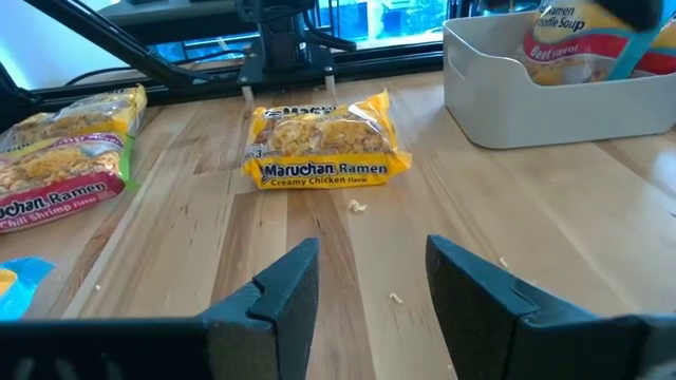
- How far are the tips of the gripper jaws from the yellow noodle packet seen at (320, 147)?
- 0.162 m.
